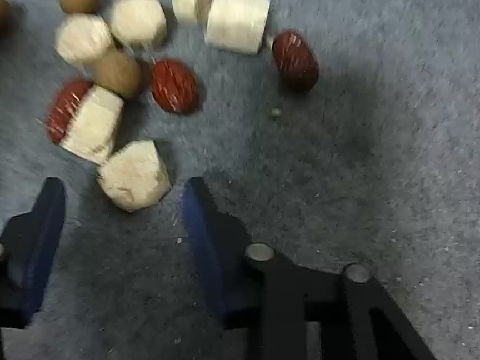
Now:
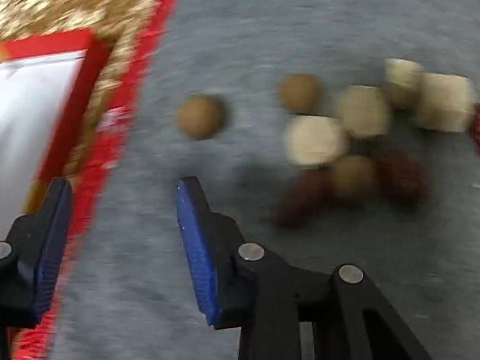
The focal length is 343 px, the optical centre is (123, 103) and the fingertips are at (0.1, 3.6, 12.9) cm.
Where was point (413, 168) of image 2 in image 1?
[187, 77]
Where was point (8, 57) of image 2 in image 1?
out of view
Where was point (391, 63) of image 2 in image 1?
out of view
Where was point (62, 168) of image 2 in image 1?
out of view
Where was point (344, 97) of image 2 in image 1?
[121, 4]
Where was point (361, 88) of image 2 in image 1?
out of view
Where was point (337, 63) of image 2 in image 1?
out of view
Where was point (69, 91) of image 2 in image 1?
out of view
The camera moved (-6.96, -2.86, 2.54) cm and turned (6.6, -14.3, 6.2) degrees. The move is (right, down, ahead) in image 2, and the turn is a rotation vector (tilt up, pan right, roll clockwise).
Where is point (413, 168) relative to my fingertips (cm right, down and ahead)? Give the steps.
Same point in image 1: (187, 77)
Lens distortion: too large to triangulate
Depth by eye ≈ 10.8 cm
Right of the camera ≈ 12.7 cm
Down from the camera ≈ 2.9 cm
From the fingertips = (right, down, depth) - fingertips = (12.7, 2.9, 10.8) - (0.1, 3.6, 12.9) = (12.6, -0.7, -2.1) cm
Would the fingertips close on that exact spot? no
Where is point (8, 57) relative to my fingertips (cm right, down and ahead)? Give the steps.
Same point in image 1: out of view, so can't triangulate
Depth by eye ≈ 29.4 cm
Right of the camera ≈ -10.4 cm
Down from the camera ≈ -4.1 cm
From the fingertips = (right, down, depth) - fingertips = (-10.4, -4.1, 29.4) - (0.1, 3.6, 12.9) = (-10.5, -7.7, 16.5) cm
Would the fingertips close on that exact spot? no
